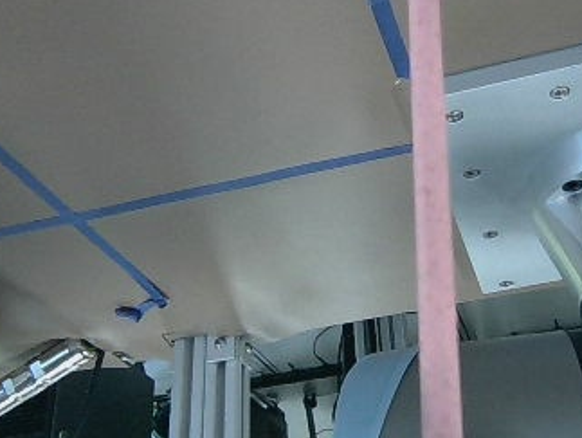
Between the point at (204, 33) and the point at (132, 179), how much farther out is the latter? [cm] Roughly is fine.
11 cm
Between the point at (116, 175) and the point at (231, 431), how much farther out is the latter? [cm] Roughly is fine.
18 cm
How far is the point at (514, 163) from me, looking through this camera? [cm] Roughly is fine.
51 cm
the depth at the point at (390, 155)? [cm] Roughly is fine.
52 cm
